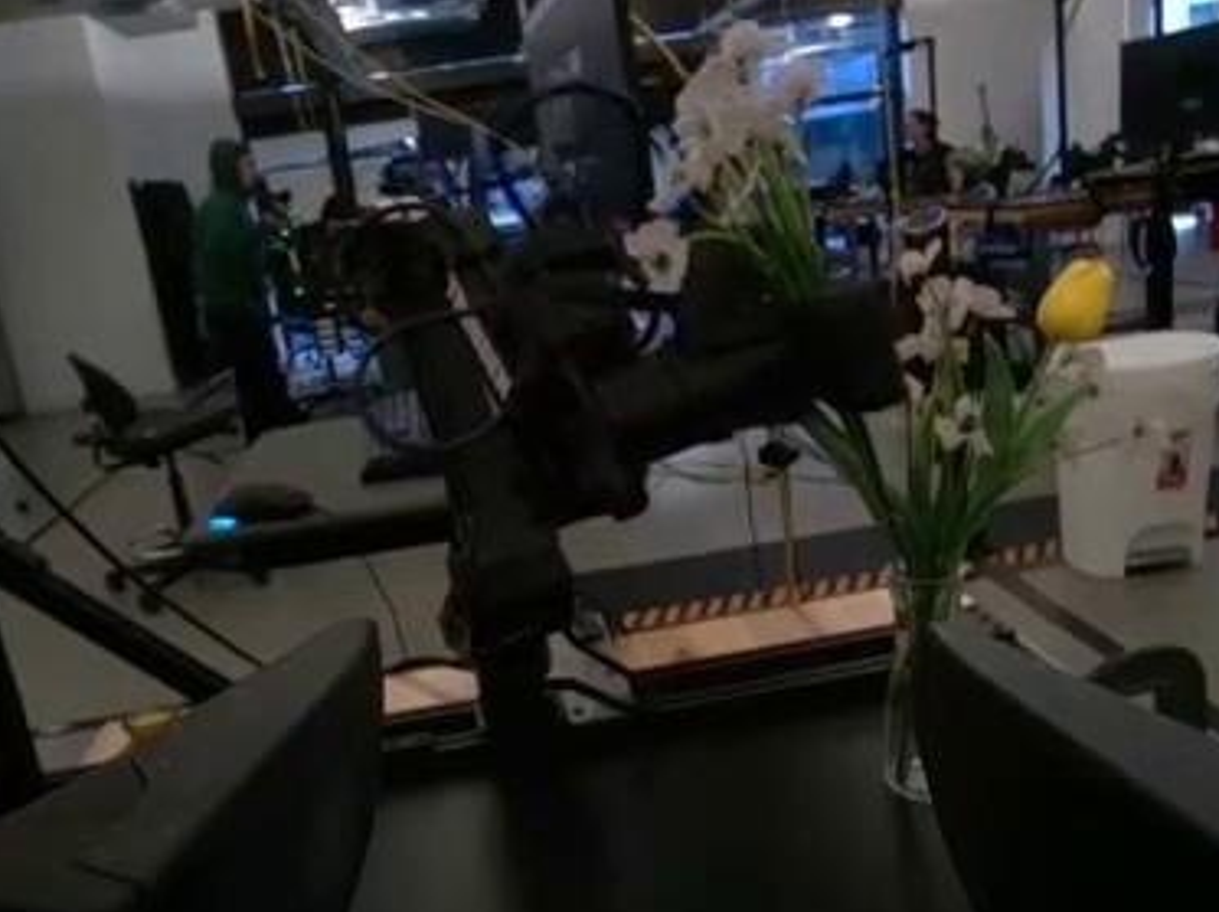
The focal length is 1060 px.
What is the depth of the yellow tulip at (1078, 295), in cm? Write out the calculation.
Real size ≈ 4.7 cm
Edge pixels: (1063, 341), (1090, 260)
Apparent size = √((1090 - 1063)² + (341 - 260)²) = 85 px
Distance from the camera = focal length × real size / apparent size = 1060 × 4.7 / 85 = 58.6 cm
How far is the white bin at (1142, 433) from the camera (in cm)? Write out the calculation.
Real size ≈ 66.5 cm
Edge pixels: (1118, 576), (1157, 334)
Apparent size = √((1157 - 1118)² + (576 - 334)²) = 245 px
Distance from the camera = focal length × real size / apparent size = 1060 × 66.5 / 245 = 287.7 cm
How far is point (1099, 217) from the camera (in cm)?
461.8
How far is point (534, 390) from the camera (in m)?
0.59
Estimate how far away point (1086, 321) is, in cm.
59.8
